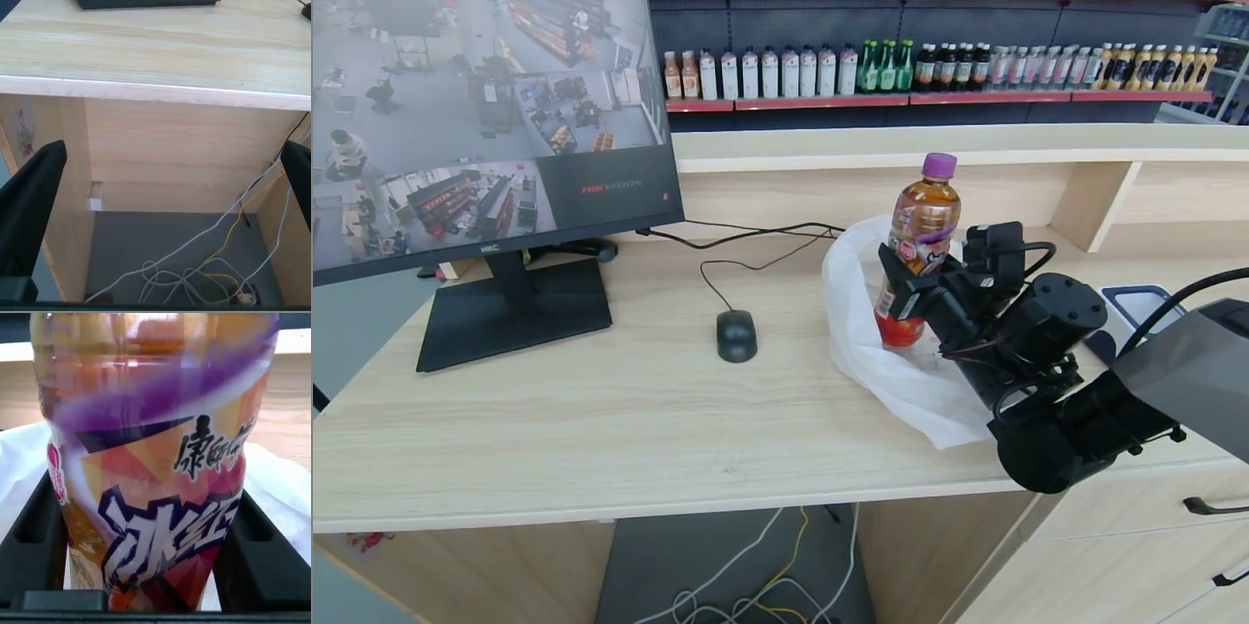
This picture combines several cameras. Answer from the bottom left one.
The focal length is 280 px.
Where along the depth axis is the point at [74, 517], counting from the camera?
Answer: 7.6 cm.
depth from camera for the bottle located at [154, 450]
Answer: 6.1 cm.
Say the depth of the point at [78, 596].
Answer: 5.9 cm.
